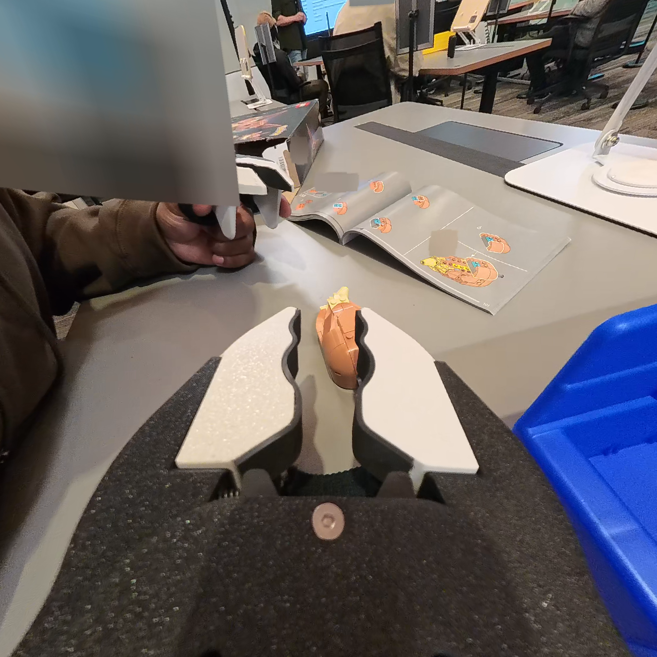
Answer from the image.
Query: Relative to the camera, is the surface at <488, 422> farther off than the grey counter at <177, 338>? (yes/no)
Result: no
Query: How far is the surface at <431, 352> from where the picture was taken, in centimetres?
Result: 20.5 cm
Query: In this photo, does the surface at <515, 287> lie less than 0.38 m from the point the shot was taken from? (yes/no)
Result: yes
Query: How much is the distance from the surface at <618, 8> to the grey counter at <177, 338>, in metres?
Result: 4.207 m
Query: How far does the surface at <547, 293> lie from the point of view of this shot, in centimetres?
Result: 22.2 cm
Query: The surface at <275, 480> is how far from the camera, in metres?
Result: 0.165 m
